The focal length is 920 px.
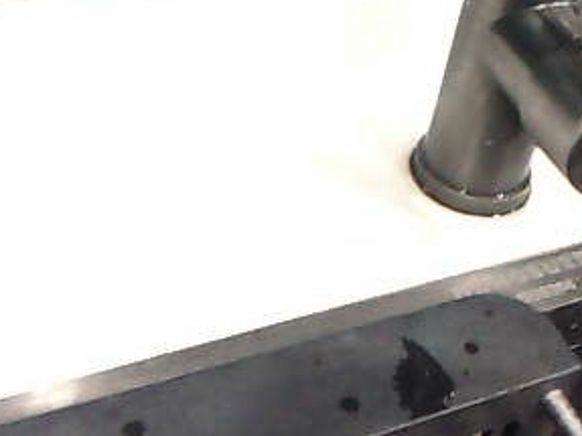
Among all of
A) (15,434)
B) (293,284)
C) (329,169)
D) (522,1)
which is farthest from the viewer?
(329,169)

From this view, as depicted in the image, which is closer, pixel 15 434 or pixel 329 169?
pixel 15 434

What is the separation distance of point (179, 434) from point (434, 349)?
8.2cm

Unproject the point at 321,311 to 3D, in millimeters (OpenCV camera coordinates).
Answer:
(10, 31, 308)

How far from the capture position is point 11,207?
33.0 cm

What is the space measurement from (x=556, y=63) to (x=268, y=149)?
13.0cm

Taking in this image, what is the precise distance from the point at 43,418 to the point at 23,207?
0.311ft

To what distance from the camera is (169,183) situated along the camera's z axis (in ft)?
1.139

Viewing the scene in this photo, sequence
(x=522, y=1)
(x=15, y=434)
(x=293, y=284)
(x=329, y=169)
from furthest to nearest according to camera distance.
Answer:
1. (x=329, y=169)
2. (x=293, y=284)
3. (x=522, y=1)
4. (x=15, y=434)

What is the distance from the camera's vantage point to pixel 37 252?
316 millimetres

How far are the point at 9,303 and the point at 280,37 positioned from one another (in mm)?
146

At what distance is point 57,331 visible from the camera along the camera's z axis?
11.56 inches

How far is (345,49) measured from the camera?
1.258 feet

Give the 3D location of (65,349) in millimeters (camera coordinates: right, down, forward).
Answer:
(-67, 39, 289)

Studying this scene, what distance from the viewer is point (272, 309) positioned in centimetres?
30.8

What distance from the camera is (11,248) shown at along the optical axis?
1.040 ft

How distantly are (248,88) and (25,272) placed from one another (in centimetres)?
12.0

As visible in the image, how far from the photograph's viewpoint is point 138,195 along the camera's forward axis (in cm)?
34.1

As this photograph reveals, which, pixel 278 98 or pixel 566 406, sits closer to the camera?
pixel 566 406

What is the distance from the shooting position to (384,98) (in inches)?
15.64

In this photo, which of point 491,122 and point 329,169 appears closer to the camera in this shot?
point 491,122

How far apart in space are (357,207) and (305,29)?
79 millimetres

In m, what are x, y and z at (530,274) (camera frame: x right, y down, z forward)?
(0.084, 0.020, 0.323)
